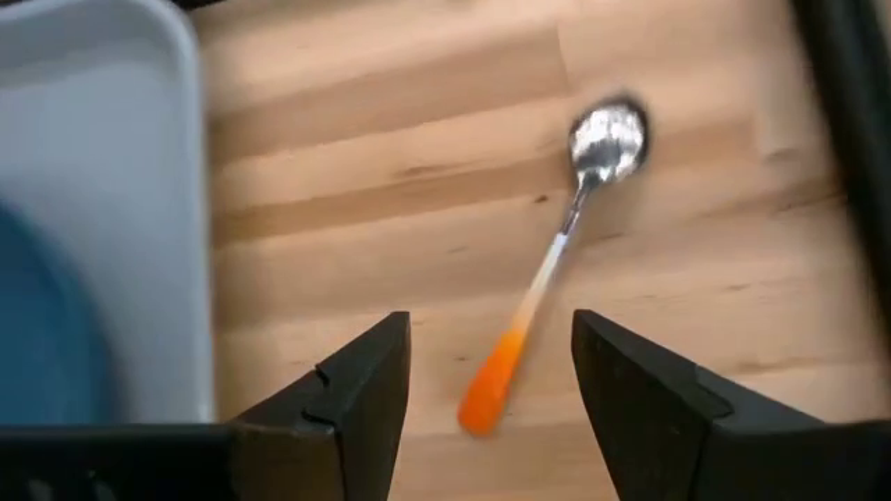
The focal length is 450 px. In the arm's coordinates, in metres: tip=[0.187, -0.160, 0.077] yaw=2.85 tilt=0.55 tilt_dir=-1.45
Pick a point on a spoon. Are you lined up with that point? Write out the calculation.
Spoon: pixel (519, 324)
Where the gripper would land: (529, 320)
Gap right in the image ≈ -0.005 m
Gap up in the image ≈ -0.001 m
Image right, in the arm's axes = (cos(yaw), sin(yaw)) = (cos(2.85), sin(2.85)) = (-0.958, 0.287)
Image up, in the arm's axes = (-sin(yaw), cos(yaw)) = (-0.287, -0.958)
Move = gap right × image right + gap up × image up = -0.005 × (-0.958, 0.287) + (-0.001) × (-0.287, -0.958) = (0.005, 0.000) m
Goal = tip + move = (0.187, -0.160) + (0.005, 0.000) = (0.192, -0.160) m
Distance to move = √(0.005² + 0.000²) = 0.005 m
Lined up (within 0.02 m)? 0.005 < 0.02, so yes
